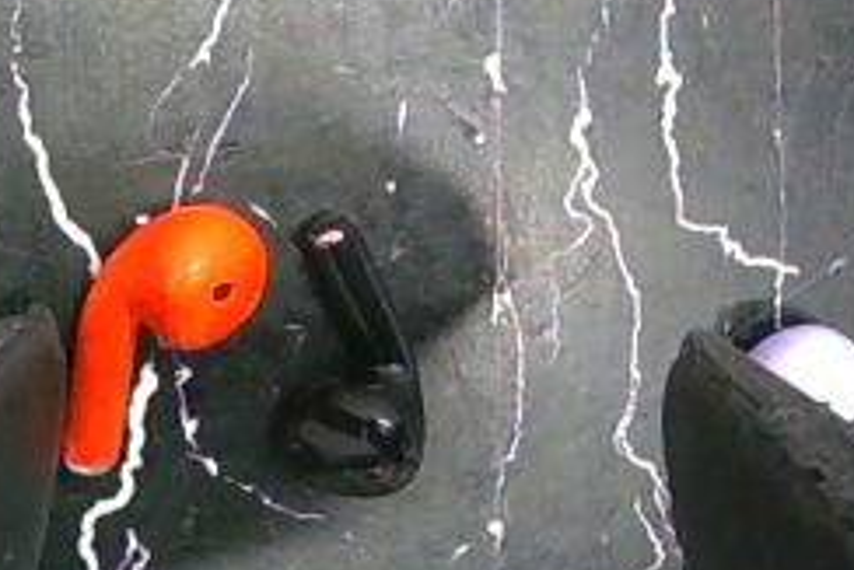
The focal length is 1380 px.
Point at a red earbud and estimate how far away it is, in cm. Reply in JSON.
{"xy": [190, 274], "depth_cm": 14.3}
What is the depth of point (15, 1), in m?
0.142
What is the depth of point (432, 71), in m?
0.160
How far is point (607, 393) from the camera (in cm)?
17.8
